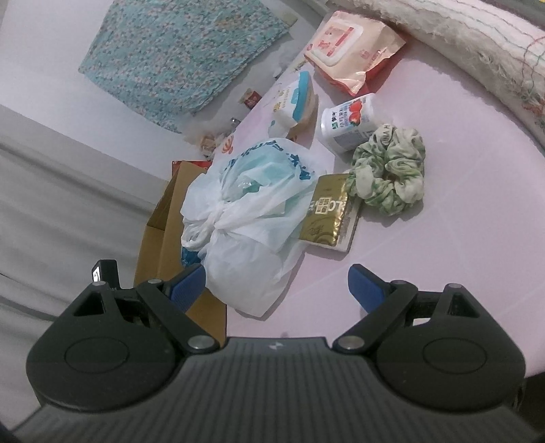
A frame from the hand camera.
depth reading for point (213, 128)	198.8 centimetres.
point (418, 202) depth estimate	19.3 centimetres.
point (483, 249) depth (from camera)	13.2 centimetres.
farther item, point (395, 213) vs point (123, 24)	Point (123, 24).
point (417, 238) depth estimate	18.3 centimetres.
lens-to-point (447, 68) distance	18.7 centimetres.
